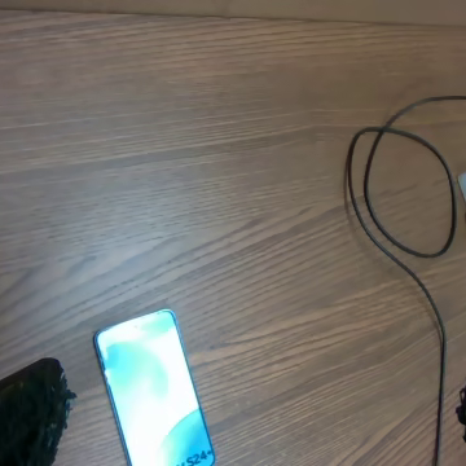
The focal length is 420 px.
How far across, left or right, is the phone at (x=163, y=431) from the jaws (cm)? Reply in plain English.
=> 10.2 cm left, approximately.
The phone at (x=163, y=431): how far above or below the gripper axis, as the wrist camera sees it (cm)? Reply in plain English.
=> Go 26.6 cm down.
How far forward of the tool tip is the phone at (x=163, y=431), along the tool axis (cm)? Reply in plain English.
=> I'd say 19.9 cm.
